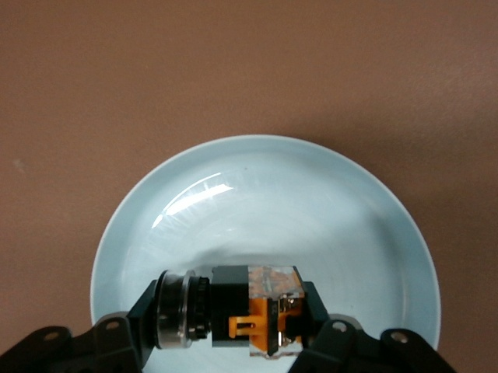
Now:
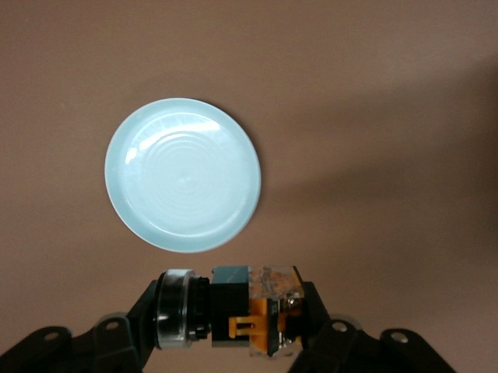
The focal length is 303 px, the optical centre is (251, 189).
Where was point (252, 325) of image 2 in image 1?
moved
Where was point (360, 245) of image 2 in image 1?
out of view
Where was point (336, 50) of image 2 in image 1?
out of view
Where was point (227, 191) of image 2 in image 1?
hidden
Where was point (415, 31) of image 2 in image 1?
out of view
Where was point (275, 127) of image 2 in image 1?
[446, 185]
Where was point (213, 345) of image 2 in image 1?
moved
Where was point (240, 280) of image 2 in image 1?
on the gripper
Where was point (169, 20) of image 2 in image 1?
out of view
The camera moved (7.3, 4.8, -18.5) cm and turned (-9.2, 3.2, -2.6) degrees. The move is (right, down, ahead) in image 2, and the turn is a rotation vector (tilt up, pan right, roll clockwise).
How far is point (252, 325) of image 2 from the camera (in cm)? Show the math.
Match in image 1: it moved, so can't triangulate
Estimated depth ≈ 12.8 cm
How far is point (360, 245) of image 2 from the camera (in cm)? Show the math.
Match in image 1: out of view, so can't triangulate
Estimated depth ≈ 38.4 cm
